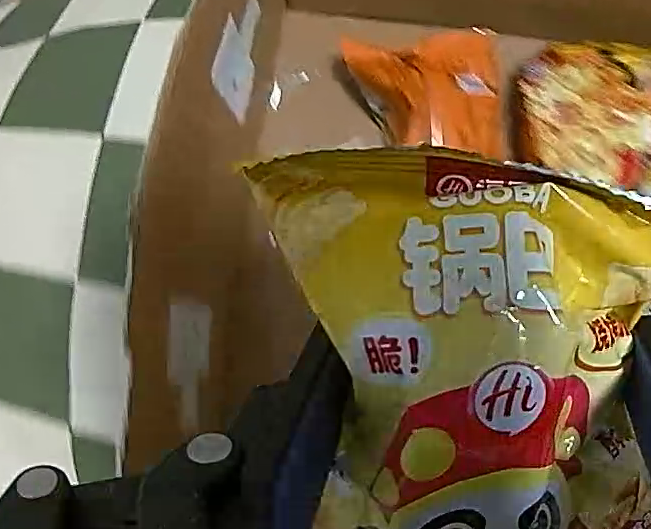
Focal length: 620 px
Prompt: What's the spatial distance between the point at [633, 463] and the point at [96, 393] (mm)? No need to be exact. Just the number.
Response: 266

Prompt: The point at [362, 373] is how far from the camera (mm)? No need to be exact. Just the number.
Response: 99

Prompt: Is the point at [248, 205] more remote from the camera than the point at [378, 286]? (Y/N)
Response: Y

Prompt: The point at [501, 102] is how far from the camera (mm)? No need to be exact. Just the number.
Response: 286

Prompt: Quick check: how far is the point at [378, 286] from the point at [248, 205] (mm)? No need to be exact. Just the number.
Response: 216

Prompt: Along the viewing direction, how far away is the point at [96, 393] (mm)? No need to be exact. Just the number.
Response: 298

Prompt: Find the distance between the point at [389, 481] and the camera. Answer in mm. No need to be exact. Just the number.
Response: 100

